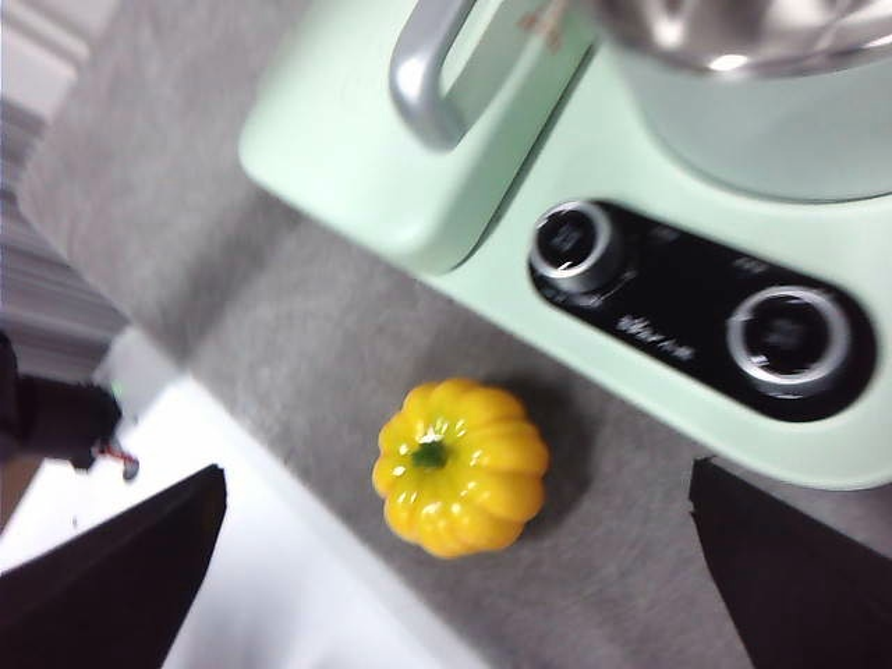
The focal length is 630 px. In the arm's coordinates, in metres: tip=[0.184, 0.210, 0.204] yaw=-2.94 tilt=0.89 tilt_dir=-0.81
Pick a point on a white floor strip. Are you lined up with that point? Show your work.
White floor strip: at (280, 559)
Where the gripper would land, going straight down: (692, 529)
Error right in the picture ~ -0.234 m
Error up in the picture ~ -0.013 m
Picture right, in the arm's axes = (cos(yaw), sin(yaw)) = (cos(-2.94), sin(-2.94)) = (-0.980, -0.200)
Picture up, in the arm's axes = (-sin(yaw), cos(yaw)) = (0.200, -0.980)
Move = error right * picture right + error up * picture up = -0.234 * (-0.980, -0.200) + (-0.013) * (0.200, -0.980) = (0.227, 0.060) m
Target = tip + move = (0.184, 0.210) + (0.227, 0.060) = (0.411, 0.270) m
Distance to move = sqrt(0.227**2 + 0.060**2) = 0.235 m
Lined up (within 0.02 m)? 0.235 >= 0.02, so no
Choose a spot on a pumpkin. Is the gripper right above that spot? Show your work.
Pumpkin: at (460, 467)
Where the gripper would land, going straight down: (692, 529)
Error right in the picture ~ -0.080 m
Error up in the picture ~ 0.023 m
Picture right, in the arm's axes = (cos(yaw), sin(yaw)) = (cos(-2.94), sin(-2.94)) = (-0.980, -0.200)
Picture up, in the arm's axes = (-sin(yaw), cos(yaw)) = (0.200, -0.980)
Move = error right * picture right + error up * picture up = -0.080 * (-0.980, -0.200) + 0.023 * (0.200, -0.980) = (0.083, -0.007) m
Target = tip + move = (0.184, 0.210) + (0.083, -0.007) = (0.267, 0.203) m
Distance to move = sqrt(0.083**2 + (-0.007)**2) = 0.083 m
Lined up (within 0.02 m)? 0.083 >= 0.02, so no
